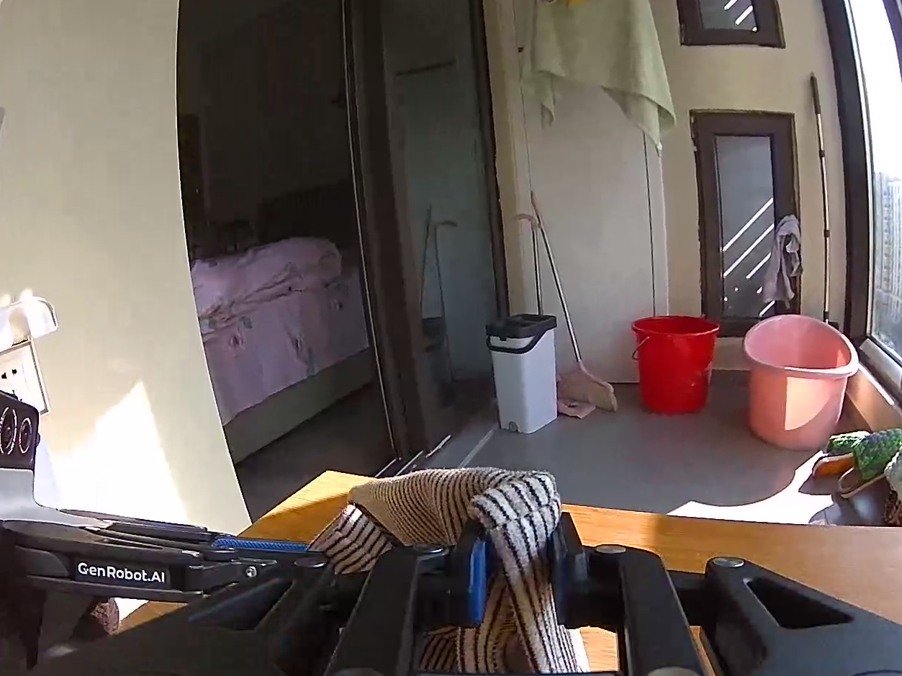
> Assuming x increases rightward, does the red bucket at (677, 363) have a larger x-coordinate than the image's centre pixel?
yes
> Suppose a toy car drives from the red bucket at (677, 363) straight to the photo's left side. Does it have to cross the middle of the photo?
yes
